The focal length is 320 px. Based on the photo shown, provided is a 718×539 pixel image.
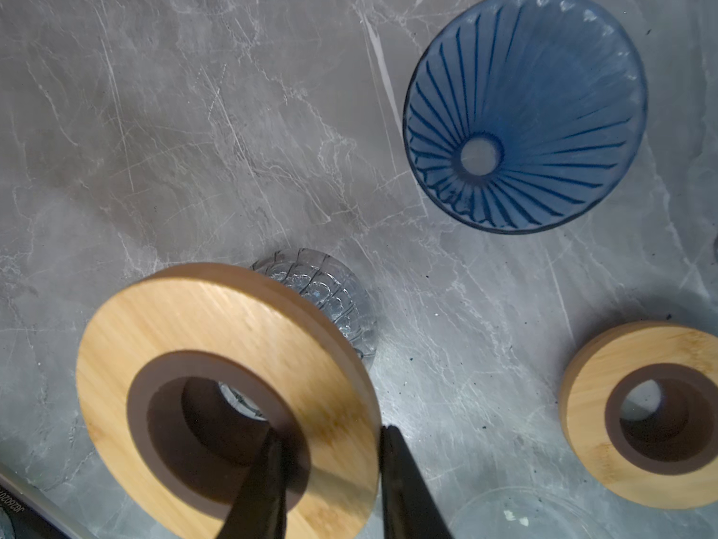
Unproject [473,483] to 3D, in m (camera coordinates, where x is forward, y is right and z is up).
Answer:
(0.237, 0.081, -0.142)

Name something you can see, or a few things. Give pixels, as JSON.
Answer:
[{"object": "ring", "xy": [226, 329]}]

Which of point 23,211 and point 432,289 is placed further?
point 23,211

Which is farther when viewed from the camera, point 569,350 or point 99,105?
point 99,105

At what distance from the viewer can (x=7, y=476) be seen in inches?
12.06

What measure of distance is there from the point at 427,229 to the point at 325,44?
5.61 inches

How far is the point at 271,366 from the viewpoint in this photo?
8.2cm

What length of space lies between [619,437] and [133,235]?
36.5 cm

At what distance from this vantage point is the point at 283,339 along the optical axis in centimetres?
7.9

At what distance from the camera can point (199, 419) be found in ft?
0.372

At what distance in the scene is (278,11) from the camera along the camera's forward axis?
0.740ft

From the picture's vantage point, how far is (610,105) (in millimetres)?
141

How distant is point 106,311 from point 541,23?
19.6cm

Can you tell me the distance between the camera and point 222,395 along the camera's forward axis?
121mm

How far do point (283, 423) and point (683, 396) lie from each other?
0.238 m

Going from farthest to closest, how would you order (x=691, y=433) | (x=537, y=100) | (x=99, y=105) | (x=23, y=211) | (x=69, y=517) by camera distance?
(x=69, y=517) > (x=23, y=211) > (x=99, y=105) > (x=691, y=433) > (x=537, y=100)

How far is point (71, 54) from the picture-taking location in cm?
25.2

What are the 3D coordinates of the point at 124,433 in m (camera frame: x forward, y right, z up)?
(0.101, -0.076, -0.050)
